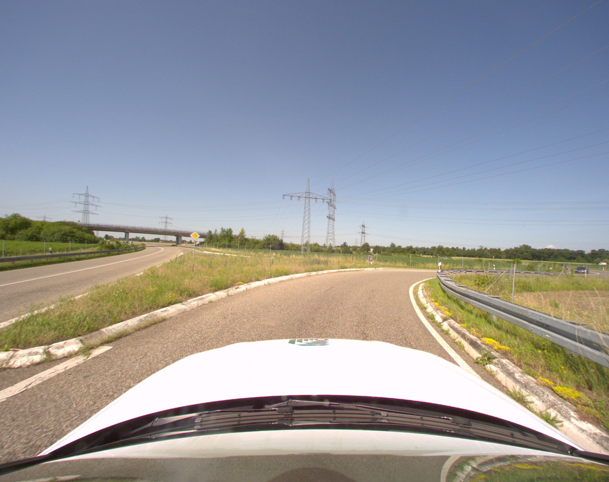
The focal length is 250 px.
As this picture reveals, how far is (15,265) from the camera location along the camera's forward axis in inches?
681

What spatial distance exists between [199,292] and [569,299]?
24.4 meters

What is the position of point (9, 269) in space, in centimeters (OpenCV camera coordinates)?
(-1899, 181, 1582)

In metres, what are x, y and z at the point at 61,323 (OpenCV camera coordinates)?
(-3.87, 1.30, 3.91)

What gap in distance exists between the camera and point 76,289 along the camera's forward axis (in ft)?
28.6

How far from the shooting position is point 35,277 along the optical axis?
12.6 meters

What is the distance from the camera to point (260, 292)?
7.85 metres

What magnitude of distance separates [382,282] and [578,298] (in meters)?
16.5

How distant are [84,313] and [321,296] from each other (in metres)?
5.49

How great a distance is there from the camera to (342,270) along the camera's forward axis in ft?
59.7

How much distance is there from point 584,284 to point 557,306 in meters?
19.1

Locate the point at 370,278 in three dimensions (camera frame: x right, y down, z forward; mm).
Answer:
(3926, 2186, 14453)

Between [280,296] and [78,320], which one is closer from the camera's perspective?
[78,320]

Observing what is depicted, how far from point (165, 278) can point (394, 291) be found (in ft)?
28.4

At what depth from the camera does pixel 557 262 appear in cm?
6802

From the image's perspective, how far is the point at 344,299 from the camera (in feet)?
24.5

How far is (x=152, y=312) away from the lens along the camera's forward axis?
4.93 meters

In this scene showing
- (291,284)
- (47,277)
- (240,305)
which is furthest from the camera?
(47,277)

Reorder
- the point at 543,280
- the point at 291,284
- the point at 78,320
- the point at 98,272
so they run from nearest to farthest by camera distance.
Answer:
the point at 78,320, the point at 291,284, the point at 98,272, the point at 543,280

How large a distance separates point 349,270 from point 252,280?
35.2 feet

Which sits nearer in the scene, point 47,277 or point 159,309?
point 159,309

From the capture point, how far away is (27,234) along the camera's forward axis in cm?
7816

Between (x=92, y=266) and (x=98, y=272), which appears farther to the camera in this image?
(x=92, y=266)
